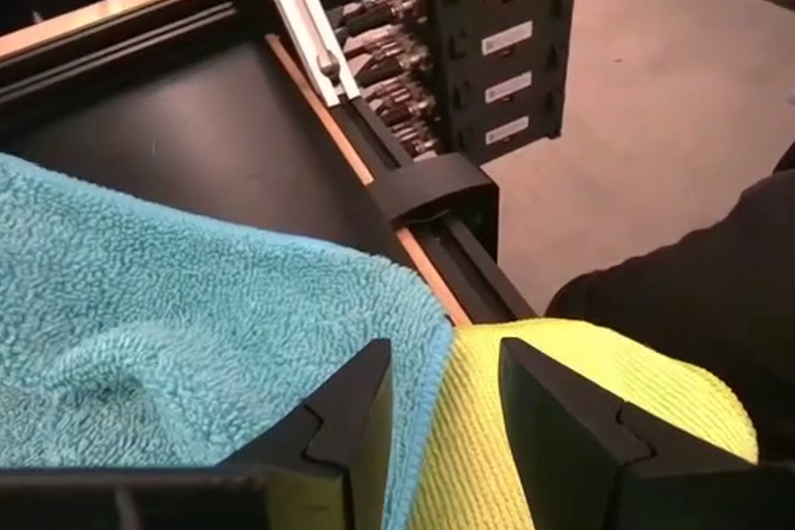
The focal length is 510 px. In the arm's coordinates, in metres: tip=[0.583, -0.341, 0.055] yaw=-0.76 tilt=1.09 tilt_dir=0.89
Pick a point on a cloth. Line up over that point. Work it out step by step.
Cloth: at (471, 511)
Where the gripper would land: (461, 433)
Offset right in the image ~ 0.000 m
Offset up in the image ~ -0.019 m
Image right, in the arm's axes = (cos(yaw), sin(yaw)) = (cos(-0.76), sin(-0.76)) = (0.725, -0.689)
Image up, in the arm's axes = (-sin(yaw), cos(yaw)) = (0.689, 0.725)
Move = offset right * image right + offset up * image up = 0.000 * (0.725, -0.689) + (-0.019) * (0.689, 0.725) = (-0.013, -0.014) m
Goal = tip + move = (0.583, -0.341) + (-0.013, -0.014) = (0.570, -0.355) m
Length of the move = sqrt((-0.013)**2 + (-0.014)**2) = 0.019 m
Lined up already (within 0.02 m)? 0.019 < 0.02, so yes
